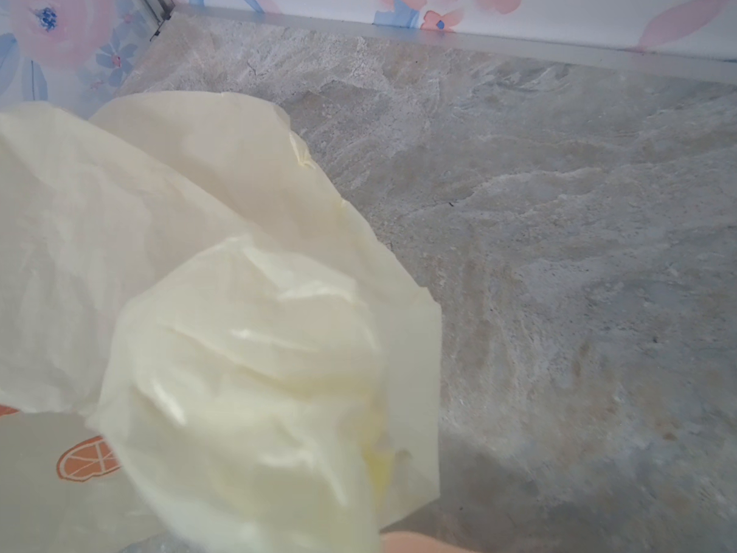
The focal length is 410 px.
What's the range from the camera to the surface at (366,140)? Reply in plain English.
The surface at (366,140) has a depth from the camera of 380 mm.
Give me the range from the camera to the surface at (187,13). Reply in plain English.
The depth of the surface at (187,13) is 516 mm.
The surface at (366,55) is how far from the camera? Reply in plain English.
From the viewpoint of this photo, the surface at (366,55) is 417 mm away.
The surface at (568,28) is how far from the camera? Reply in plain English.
Looking through the camera, the surface at (568,28) is about 387 mm away.
